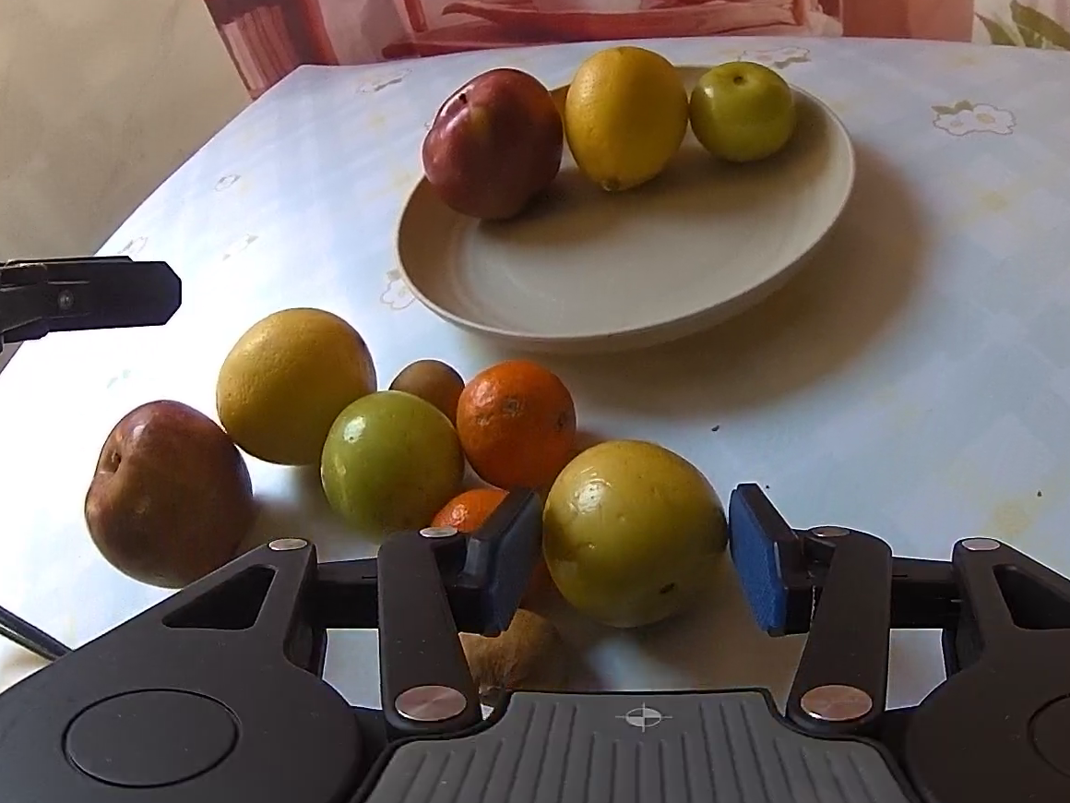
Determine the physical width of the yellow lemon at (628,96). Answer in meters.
0.054 meters.
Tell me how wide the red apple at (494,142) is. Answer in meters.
0.068 meters.
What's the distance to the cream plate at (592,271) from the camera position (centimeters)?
27.9 centimeters.
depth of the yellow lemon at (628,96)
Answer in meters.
0.277 meters.
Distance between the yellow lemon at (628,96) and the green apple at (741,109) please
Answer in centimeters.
4.8 centimeters.
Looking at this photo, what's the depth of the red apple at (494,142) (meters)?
0.280 meters.
